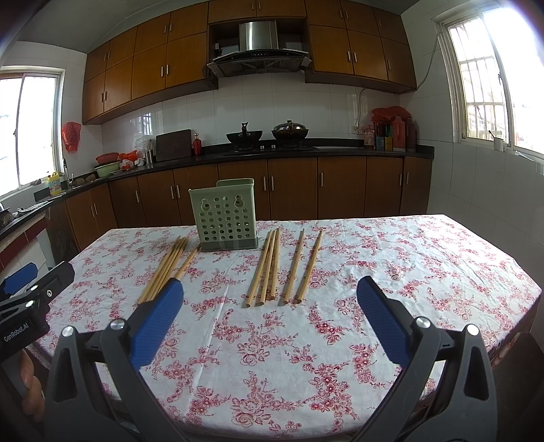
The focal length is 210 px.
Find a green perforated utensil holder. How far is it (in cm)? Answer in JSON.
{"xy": [223, 209], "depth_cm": 40.7}
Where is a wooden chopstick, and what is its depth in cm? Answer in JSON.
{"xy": [250, 295], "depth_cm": 30.2}
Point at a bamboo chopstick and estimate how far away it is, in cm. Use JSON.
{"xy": [318, 241], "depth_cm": 45.1}
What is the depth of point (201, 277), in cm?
35.2
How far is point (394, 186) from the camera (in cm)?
154.0
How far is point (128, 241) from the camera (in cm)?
49.1
